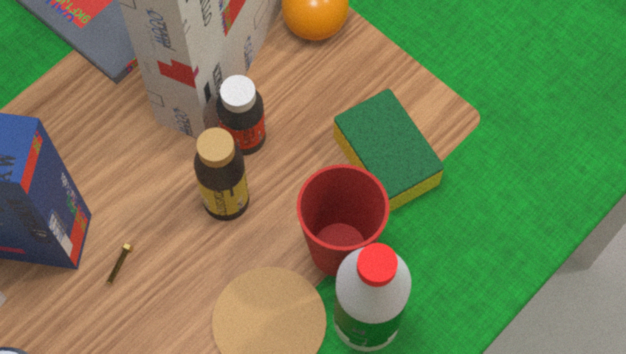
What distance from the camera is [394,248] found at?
0.911m

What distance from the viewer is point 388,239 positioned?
915 millimetres

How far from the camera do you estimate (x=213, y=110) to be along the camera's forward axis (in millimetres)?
925

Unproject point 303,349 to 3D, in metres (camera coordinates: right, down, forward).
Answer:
(-0.009, 0.148, 0.870)

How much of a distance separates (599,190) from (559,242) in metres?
0.066

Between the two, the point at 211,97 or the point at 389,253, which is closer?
the point at 389,253

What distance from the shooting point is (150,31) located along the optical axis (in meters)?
0.792

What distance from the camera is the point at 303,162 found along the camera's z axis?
3.098 ft

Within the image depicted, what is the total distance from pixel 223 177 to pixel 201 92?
8.2cm

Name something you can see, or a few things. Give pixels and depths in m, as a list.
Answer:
- bottle (221, 175): 0.836 m

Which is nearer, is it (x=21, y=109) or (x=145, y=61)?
(x=145, y=61)

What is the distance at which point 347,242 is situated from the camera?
0.909m

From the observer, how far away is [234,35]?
893mm

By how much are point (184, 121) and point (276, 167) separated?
0.095 metres

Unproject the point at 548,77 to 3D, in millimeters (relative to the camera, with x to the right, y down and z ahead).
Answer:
(228, -97, 982)

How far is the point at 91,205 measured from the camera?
0.927 m

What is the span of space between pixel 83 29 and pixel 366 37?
276 millimetres
